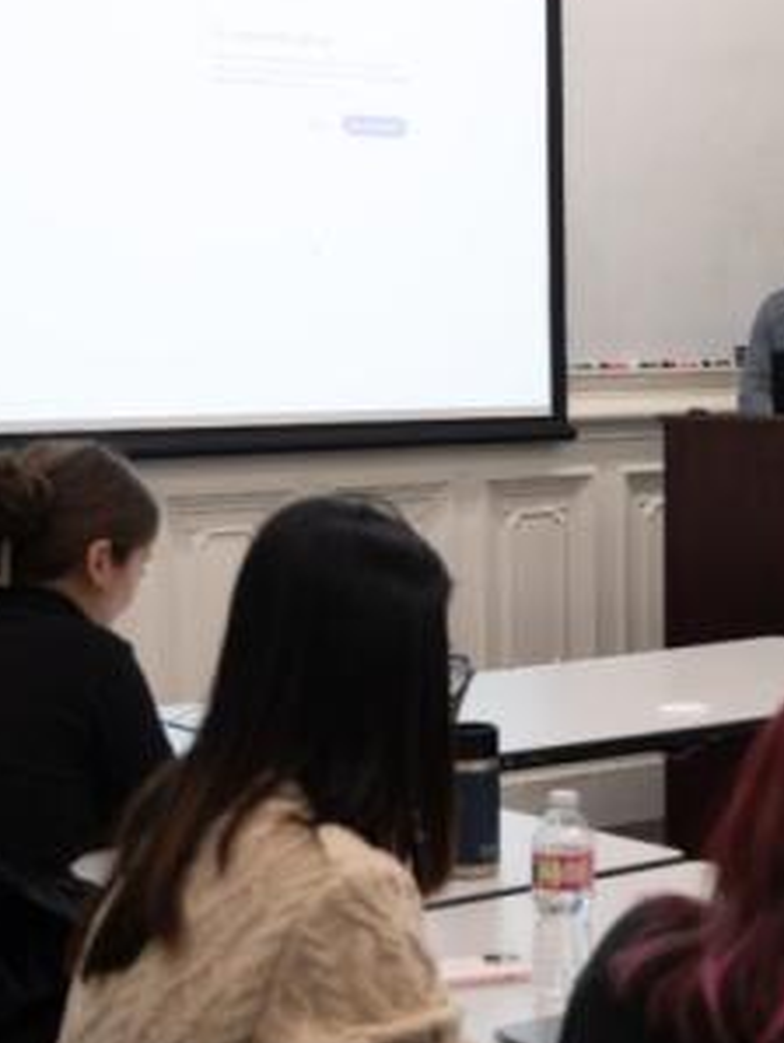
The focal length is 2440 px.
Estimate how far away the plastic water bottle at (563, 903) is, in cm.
270.7
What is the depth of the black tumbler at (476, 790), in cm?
319.1
